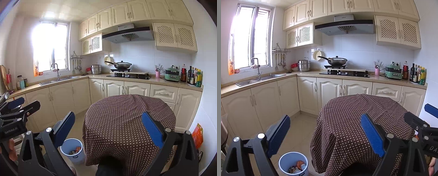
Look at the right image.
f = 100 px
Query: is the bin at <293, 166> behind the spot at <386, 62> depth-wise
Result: No.
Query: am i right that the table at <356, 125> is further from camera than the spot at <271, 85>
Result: No.
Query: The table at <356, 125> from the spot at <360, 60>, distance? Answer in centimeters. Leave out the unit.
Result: 147
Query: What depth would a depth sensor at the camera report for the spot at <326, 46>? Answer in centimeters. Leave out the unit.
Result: 186
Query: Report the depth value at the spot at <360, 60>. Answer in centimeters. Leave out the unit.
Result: 165
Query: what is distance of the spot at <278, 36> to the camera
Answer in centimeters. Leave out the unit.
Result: 168
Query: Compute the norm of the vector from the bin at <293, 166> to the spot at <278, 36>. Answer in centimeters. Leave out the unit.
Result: 224
